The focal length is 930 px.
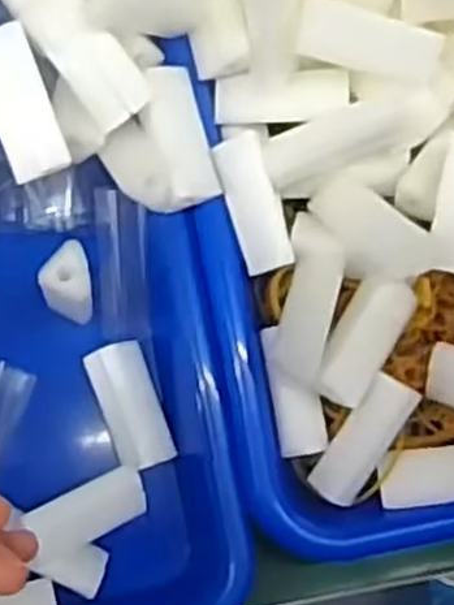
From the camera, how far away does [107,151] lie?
316mm

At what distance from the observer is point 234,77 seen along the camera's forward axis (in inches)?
12.99

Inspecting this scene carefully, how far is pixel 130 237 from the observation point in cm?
33.6

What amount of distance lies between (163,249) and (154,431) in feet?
0.212

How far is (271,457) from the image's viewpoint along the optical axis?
0.319 m

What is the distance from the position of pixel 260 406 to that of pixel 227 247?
55 mm

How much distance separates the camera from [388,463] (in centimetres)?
32.7

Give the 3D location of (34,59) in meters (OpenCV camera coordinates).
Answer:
(-0.060, -0.075, 0.295)

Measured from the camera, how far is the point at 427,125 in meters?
0.331

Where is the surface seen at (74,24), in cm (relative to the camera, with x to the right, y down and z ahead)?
(-4.8, -8.6, 29.8)

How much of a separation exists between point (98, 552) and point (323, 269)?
12.6 cm

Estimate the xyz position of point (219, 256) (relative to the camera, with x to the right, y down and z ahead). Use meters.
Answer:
(-0.003, -0.015, 0.323)

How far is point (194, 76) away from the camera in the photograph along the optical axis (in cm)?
32.6

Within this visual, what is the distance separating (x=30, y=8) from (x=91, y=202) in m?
0.067

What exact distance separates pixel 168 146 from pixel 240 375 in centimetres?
8.0

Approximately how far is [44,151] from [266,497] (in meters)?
0.135

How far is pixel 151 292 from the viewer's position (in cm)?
33.7

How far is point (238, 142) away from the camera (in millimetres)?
319
